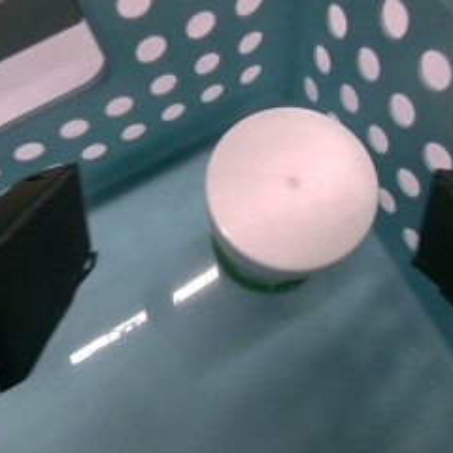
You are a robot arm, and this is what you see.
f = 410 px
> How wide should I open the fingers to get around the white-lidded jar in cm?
Roughly 4.0 cm.
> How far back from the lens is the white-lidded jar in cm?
Roughly 9.5 cm.
